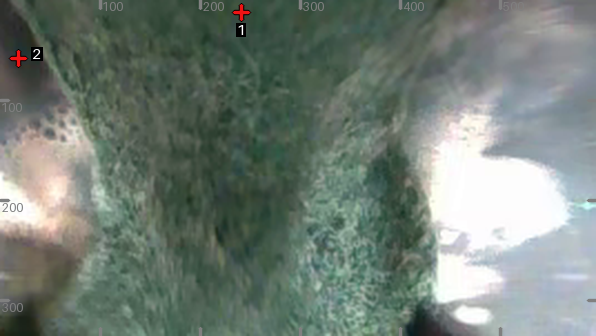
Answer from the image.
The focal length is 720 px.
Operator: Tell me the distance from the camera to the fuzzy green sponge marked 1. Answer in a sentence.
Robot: It's 8.7 centimeters away.
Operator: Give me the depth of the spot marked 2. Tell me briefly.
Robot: 9.3 centimeters or so.
